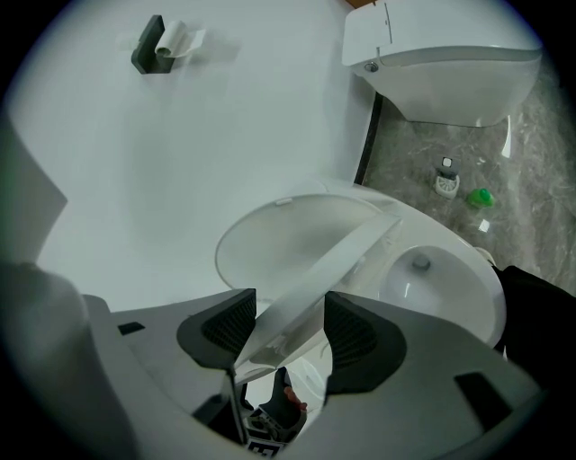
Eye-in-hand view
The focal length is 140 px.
Tell me which of the spot at x=401, y=127 and the spot at x=298, y=226 sits nearer to the lens.
Answer: the spot at x=298, y=226
For this image, determine the depth of the spot at x=284, y=220. Use centimeters.
Answer: 25.3 cm
In terms of distance from the camera, does the spot at x=305, y=147 exceed the spot at x=406, y=236? Yes or no?
Answer: yes
Check whether the distance from the camera to the spot at x=212, y=237 is below 20 cm. Yes or no?
Answer: no
